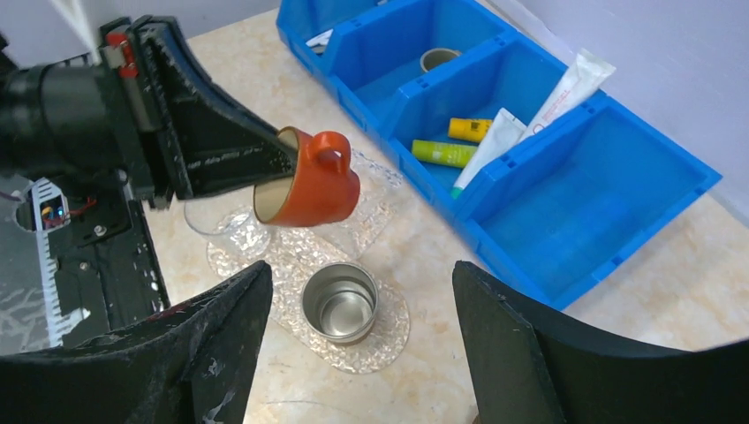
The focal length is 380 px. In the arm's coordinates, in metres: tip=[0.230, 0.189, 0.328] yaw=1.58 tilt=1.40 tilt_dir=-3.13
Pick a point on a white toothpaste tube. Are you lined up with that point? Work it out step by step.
White toothpaste tube: pixel (505, 128)
Spot straight below the gripper: (369, 377)
Gap right in the picture ≈ 0.187 m
Gap up in the picture ≈ 0.315 m
Picture right, in the arm's axes = (cos(yaw), sin(yaw)) = (cos(1.58), sin(1.58)) = (-0.009, 1.000)
Picture up, in the arm's axes = (-sin(yaw), cos(yaw)) = (-1.000, -0.009)
Move = gap right × picture right + gap up × picture up = 0.187 × (-0.009, 1.000) + 0.315 × (-1.000, -0.009) = (-0.317, 0.184) m
New position = tip + move = (0.230, 0.189) + (-0.317, 0.184) = (-0.087, 0.373) m
Length of the move = √((-0.317)² + 0.184²) = 0.367 m
Lined up (within 0.02 m)? 0.367 ≥ 0.02, so no
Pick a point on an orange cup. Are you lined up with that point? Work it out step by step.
Orange cup: pixel (310, 199)
Spot straight below the gripper: (369, 377)
Gap right in the picture ≈ -0.033 m
Gap up in the picture ≈ 0.064 m
Picture right, in the arm's axes = (cos(yaw), sin(yaw)) = (cos(1.58), sin(1.58)) = (-0.009, 1.000)
Picture up, in the arm's axes = (-sin(yaw), cos(yaw)) = (-1.000, -0.009)
Move = gap right × picture right + gap up × picture up = -0.033 × (-0.009, 1.000) + 0.064 × (-1.000, -0.009) = (-0.064, -0.034) m
New position = tip + move = (0.230, 0.189) + (-0.064, -0.034) = (0.166, 0.155) m
Length of the move = √((-0.064)² + (-0.034)²) = 0.072 m
Lined up (within 0.02 m)? 0.072 ≥ 0.02, so no
